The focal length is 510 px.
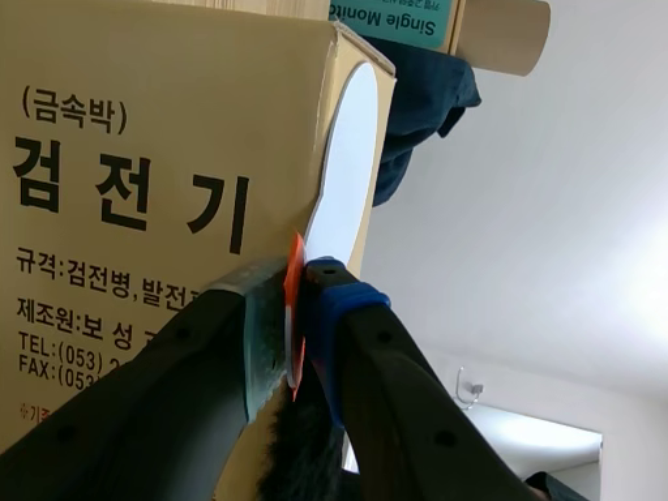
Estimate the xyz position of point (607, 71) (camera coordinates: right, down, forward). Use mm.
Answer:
(554, -364, 1020)

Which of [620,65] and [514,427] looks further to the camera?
[514,427]

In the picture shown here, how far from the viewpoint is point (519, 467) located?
281.8cm

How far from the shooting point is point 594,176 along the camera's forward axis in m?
1.255

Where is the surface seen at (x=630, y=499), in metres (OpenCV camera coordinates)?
(1.266, 1.061, 2.092)

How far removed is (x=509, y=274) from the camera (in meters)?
1.732

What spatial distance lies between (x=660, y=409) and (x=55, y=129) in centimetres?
269.5

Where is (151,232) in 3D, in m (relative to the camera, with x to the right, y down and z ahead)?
(-0.050, -0.005, 0.140)

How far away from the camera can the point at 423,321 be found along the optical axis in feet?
7.334

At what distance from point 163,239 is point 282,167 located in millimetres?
40

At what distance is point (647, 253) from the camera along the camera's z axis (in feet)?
4.678

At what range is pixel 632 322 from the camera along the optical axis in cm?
175.1

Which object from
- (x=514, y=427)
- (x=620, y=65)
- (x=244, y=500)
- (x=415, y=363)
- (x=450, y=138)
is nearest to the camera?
(x=415, y=363)

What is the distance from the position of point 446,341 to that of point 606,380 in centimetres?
71.0

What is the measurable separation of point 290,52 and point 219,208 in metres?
0.042

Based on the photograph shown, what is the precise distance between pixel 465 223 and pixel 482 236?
0.081m

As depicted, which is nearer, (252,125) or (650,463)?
(252,125)

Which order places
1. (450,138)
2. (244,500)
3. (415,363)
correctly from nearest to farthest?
1. (415,363)
2. (244,500)
3. (450,138)

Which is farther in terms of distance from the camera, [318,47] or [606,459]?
[606,459]

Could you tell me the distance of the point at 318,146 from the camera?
0.125 m

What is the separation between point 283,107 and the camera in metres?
0.124

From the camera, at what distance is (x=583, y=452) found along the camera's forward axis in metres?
2.398

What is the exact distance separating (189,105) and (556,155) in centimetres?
126.9
